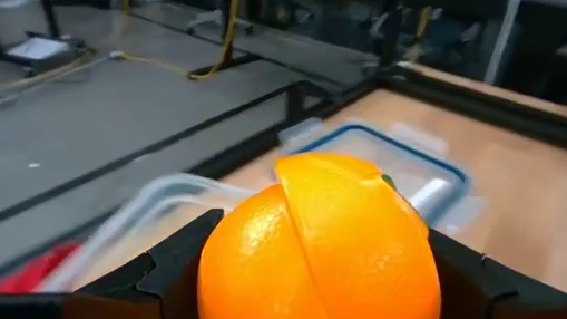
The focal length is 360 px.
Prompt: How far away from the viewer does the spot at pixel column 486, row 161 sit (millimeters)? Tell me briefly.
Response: Depth: 459 mm.

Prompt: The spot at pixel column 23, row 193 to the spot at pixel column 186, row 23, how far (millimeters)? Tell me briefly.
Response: Best guess: 2874 mm.

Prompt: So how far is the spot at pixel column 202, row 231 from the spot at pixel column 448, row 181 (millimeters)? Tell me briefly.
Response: Just about 371 mm.

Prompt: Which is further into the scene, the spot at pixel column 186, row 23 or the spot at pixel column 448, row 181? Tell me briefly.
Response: The spot at pixel column 186, row 23 is more distant.

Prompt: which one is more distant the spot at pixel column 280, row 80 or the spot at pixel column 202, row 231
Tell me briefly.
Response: The farther one is the spot at pixel column 280, row 80.

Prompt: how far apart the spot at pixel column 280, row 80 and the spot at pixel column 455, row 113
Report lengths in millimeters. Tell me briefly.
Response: ~2405 mm

